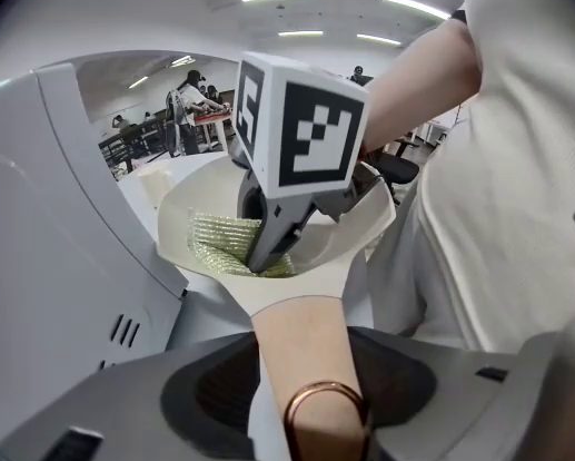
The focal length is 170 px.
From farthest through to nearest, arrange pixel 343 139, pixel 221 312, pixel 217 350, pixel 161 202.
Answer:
1. pixel 161 202
2. pixel 221 312
3. pixel 343 139
4. pixel 217 350

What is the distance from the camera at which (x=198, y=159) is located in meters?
0.592

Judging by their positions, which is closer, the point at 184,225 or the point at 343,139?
the point at 343,139

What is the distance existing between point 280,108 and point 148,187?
0.415 metres

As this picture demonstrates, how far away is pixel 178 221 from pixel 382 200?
27.3 centimetres

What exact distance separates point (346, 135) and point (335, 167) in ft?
0.069

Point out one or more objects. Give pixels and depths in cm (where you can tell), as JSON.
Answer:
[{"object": "cream pan", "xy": [287, 291]}, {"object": "green-gold scrubber", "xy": [218, 244], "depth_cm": 17.1}, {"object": "white appliance", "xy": [29, 257]}]

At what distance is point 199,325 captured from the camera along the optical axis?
0.163m

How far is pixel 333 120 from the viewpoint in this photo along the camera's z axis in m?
0.081

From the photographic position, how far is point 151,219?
0.332 metres

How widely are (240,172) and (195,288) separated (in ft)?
0.763

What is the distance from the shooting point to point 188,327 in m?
0.160

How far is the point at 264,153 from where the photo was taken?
0.083 m

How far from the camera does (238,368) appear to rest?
0.073 m

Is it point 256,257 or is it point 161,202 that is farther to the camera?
point 161,202

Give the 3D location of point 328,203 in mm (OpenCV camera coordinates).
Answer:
(33, -22, 131)

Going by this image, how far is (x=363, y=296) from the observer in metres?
0.178

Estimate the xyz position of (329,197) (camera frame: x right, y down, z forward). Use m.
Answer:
(0.032, -0.026, 0.127)
